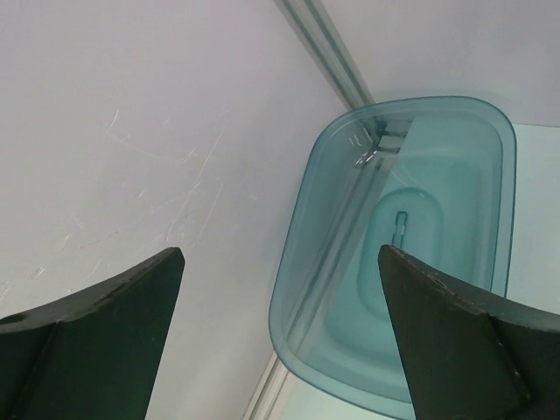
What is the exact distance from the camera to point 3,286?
25.6 centimetres

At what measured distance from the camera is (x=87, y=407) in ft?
0.258

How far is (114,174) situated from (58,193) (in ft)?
0.150

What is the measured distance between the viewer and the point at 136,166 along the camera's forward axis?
30.9 centimetres

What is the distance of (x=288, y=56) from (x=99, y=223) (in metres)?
0.286

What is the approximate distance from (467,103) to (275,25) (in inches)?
9.48

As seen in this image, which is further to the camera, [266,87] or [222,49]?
[266,87]

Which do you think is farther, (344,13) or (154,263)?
(344,13)

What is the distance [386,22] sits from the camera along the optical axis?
1.240 ft

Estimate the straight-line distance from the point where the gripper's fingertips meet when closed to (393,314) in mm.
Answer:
53

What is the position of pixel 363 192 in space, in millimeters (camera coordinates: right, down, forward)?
(122, -31, 518)

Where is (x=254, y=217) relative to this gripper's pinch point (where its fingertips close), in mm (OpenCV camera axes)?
(-36, -12, 295)

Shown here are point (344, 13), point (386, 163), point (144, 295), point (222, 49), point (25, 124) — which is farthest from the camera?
point (386, 163)

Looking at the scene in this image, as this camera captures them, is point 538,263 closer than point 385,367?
Yes

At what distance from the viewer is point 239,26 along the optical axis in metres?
0.350

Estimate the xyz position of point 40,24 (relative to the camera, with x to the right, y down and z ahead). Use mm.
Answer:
(-166, -128, 232)

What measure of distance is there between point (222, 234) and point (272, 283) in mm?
141

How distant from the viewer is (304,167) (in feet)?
1.629

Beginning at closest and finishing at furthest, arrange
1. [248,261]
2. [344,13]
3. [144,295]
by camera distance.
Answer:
[144,295], [344,13], [248,261]

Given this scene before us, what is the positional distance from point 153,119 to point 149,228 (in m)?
0.105

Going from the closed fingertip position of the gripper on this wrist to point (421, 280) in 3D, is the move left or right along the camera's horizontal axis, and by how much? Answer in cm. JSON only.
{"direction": "right", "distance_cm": 4.4}

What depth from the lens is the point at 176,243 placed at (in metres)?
0.365

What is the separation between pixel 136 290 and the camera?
4.07 inches

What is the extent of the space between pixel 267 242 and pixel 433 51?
0.312 metres

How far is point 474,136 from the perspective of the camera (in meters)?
0.416

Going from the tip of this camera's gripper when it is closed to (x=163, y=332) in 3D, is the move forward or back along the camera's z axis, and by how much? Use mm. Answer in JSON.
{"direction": "back", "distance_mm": 24}

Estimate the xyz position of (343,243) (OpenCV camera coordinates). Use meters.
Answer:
(0.088, 0.045, 0.502)
